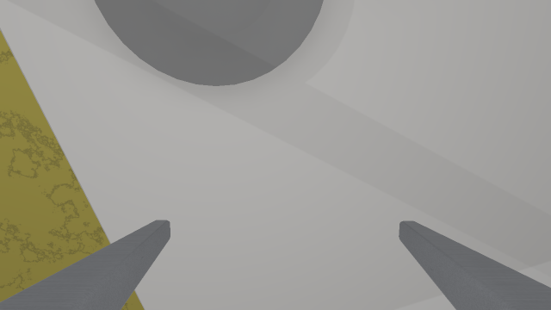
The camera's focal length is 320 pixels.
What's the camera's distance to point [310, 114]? 323 millimeters.
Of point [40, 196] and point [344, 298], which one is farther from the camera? Point [40, 196].
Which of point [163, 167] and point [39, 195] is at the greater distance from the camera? Point [39, 195].
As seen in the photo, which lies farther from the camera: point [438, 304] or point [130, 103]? Point [438, 304].
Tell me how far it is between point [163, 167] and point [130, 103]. 68 millimeters.
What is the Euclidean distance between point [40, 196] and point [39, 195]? 6 millimeters.
